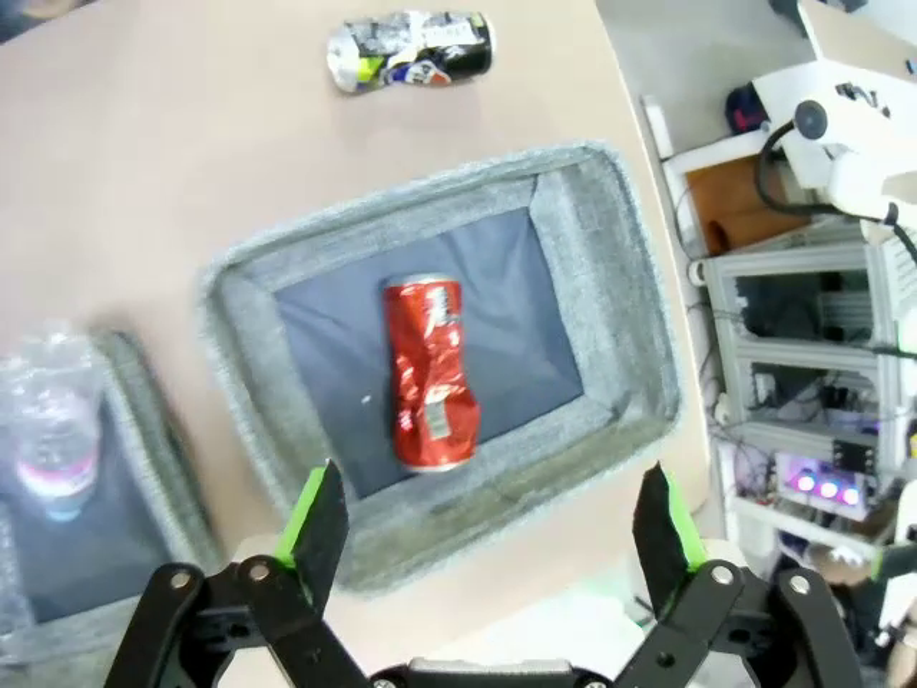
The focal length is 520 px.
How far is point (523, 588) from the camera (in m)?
0.425
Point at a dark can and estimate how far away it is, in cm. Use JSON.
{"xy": [411, 49], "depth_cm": 31.2}
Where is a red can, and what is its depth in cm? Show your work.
Location: (431, 376)
Opposite edges: (425, 273), (439, 471)
Apparent size = √((439 - 425)² + (471 - 273)²) = 198 px
True size ≈ 12.6 cm
Depth = focal length × true size / apparent size = 520 × 12.6 / 198 = 33.1 cm
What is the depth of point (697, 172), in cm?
150.4
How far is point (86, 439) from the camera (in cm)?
22.5
